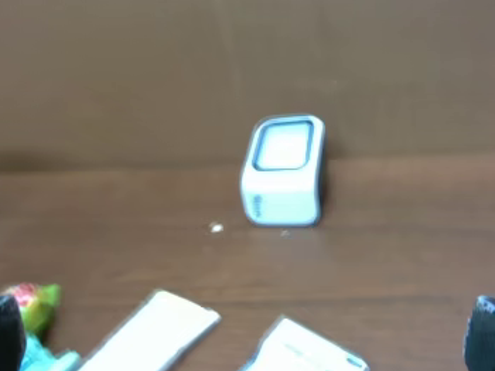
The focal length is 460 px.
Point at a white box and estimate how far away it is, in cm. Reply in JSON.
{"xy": [282, 166], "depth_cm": 54.3}
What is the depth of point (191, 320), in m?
0.433
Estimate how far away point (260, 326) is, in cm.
41.8
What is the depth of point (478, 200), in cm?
50.2
